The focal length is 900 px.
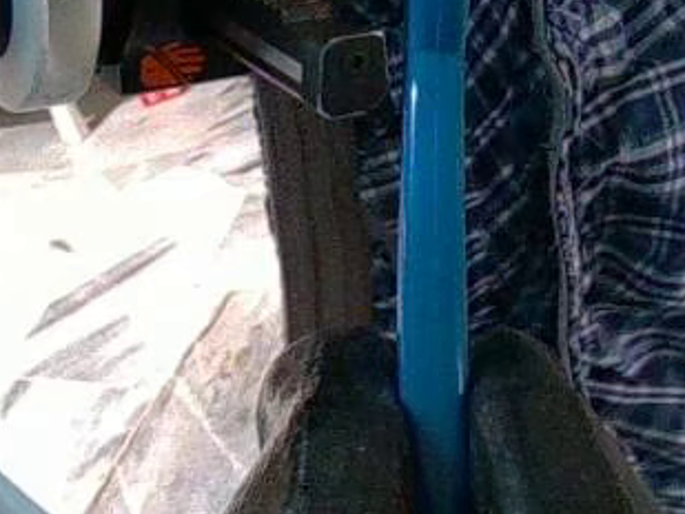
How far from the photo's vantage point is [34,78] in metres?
0.144

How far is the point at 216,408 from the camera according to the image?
131.8 centimetres

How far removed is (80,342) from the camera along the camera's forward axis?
1546 mm

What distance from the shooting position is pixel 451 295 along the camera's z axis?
0.079 meters

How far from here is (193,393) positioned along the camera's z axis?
1358mm

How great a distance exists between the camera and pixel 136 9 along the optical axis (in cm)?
14.4

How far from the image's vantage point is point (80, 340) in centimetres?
155.2

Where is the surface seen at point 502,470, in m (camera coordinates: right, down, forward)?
(0.012, 0.016, 0.066)

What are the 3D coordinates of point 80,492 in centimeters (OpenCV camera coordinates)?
(-36.4, 33.0, 125.2)

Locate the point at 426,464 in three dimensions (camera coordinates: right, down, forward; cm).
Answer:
(0.7, 1.7, 7.2)

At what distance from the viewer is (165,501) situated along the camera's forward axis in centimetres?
119.7

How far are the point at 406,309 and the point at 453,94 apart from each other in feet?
0.069

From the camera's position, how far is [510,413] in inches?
2.81

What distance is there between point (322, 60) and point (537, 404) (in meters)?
0.068
